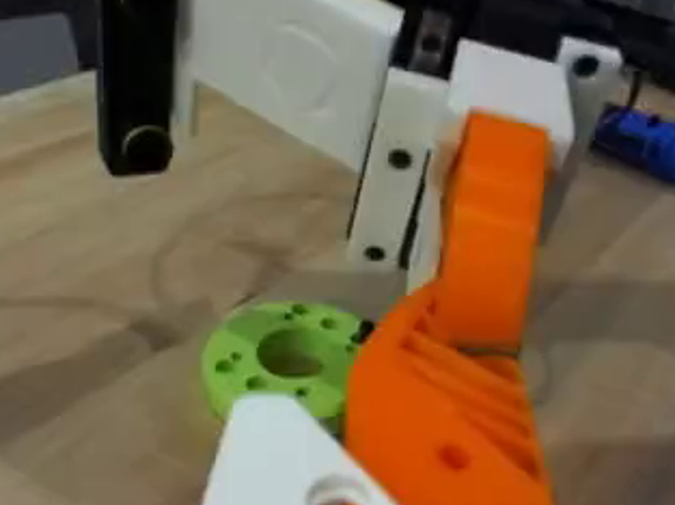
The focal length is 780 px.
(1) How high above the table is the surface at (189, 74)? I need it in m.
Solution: 0.15 meters
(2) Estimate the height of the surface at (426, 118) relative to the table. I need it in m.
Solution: 0.18 meters
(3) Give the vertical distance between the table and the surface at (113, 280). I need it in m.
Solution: 0.00 meters
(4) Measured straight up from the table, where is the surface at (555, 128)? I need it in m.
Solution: 0.20 meters
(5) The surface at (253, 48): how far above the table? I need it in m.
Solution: 0.18 meters
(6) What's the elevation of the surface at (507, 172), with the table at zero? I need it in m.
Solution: 0.20 meters
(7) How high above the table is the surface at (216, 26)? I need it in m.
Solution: 0.18 meters
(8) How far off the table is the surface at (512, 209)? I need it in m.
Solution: 0.20 meters
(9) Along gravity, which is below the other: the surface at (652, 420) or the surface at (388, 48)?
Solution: the surface at (652, 420)
